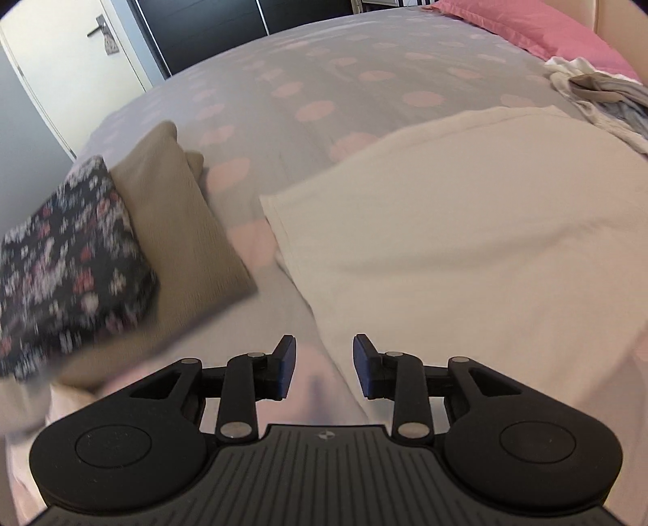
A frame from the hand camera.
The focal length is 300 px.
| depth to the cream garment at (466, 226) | 262 millimeters |
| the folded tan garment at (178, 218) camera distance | 248 millimeters |
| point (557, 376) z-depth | 169 millimeters |
